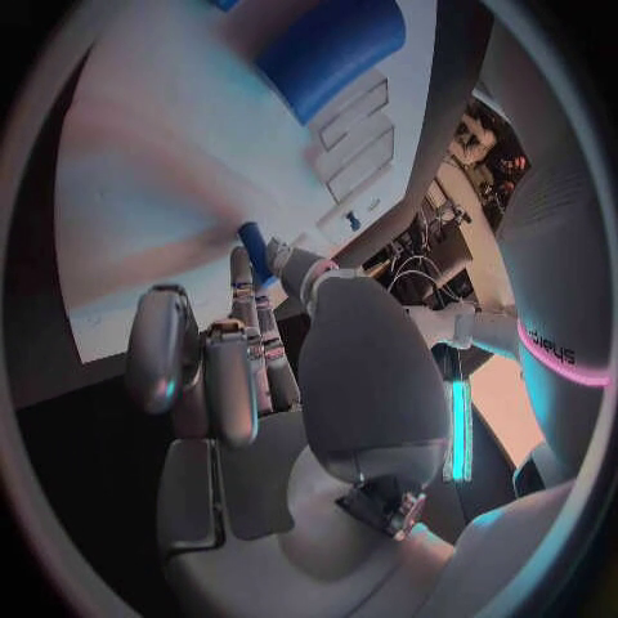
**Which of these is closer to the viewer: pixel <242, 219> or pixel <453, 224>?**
Pixel <242, 219>.

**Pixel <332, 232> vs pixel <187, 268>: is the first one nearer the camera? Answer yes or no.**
No.

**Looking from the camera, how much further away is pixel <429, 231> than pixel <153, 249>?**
~46.3 inches.

